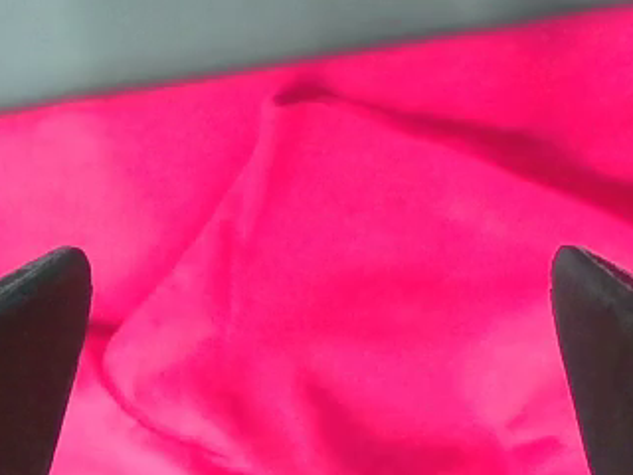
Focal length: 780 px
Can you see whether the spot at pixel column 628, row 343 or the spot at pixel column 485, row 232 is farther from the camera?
The spot at pixel column 485, row 232 is the farther one.
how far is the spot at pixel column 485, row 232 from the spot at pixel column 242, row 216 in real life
I'd say 7.9cm.
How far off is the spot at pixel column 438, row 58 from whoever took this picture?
That's 22.5cm.
